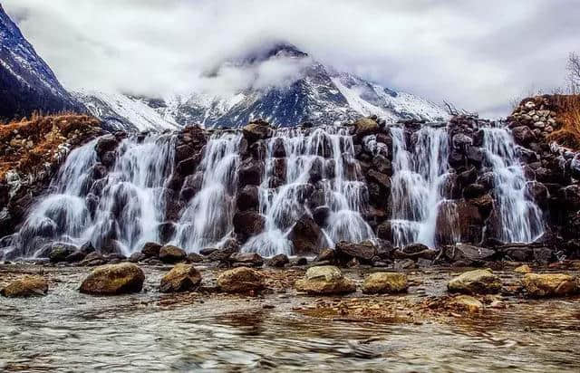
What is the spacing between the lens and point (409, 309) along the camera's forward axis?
858 cm

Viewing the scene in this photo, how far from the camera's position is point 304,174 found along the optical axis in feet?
88.2

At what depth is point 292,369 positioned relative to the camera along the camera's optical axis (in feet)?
15.6

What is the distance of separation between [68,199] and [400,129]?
18647mm

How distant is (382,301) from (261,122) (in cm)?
2201

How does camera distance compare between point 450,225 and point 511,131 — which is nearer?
point 450,225

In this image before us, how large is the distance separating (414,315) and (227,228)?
17837 mm

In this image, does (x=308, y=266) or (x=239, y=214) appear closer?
(x=308, y=266)

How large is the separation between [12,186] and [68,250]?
9.90 meters

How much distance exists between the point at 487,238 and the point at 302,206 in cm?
850

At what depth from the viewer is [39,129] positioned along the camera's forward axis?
33.1 meters

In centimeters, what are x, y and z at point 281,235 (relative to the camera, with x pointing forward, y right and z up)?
(2345, -39, -226)

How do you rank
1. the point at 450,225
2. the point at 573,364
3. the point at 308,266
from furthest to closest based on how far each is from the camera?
1. the point at 450,225
2. the point at 308,266
3. the point at 573,364

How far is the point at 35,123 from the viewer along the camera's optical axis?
33188 mm

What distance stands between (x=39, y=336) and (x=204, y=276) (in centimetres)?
809

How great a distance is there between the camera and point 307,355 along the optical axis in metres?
5.30

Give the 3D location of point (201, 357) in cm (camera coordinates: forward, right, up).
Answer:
(521, -90, -174)

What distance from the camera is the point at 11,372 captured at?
447cm

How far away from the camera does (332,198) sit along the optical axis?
82.3 feet

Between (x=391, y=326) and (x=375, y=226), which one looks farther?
(x=375, y=226)

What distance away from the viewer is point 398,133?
28.7 metres

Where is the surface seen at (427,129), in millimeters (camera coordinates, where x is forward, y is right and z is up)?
(28922, 7734, 3191)

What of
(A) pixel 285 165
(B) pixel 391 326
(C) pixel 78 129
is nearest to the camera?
(B) pixel 391 326
